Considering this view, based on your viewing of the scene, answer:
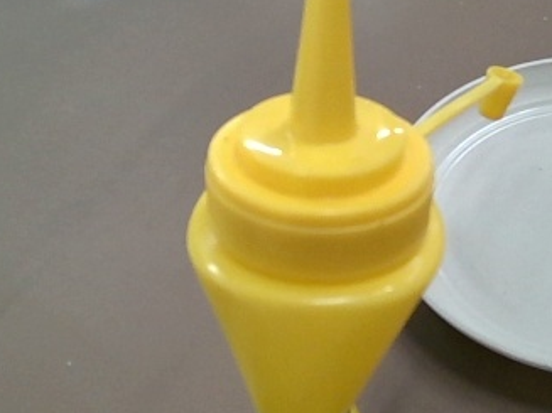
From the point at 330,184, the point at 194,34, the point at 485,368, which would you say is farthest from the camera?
the point at 194,34

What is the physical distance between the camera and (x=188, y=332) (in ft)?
1.102

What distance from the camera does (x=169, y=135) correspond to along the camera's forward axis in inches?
17.67

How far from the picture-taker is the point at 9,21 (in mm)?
633

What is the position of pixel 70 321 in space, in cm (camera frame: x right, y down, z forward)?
(-10.7, 6.0, 36.3)

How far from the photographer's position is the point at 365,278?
10.4 cm

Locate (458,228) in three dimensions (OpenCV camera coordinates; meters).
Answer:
(0.091, 0.011, 0.320)

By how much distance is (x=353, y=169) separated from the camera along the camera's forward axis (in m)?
0.099

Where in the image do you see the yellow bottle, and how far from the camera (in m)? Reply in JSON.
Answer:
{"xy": [319, 255], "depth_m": 0.101}

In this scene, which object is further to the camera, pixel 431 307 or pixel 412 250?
pixel 431 307

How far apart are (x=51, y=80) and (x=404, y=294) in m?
0.489

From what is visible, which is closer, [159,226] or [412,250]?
[412,250]

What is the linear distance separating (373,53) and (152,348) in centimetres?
24.8

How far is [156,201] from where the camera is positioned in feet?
1.338

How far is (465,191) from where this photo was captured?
33.5 centimetres

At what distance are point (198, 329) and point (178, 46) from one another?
0.268 m

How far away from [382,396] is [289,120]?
20.5cm

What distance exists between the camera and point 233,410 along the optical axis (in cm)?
30.0
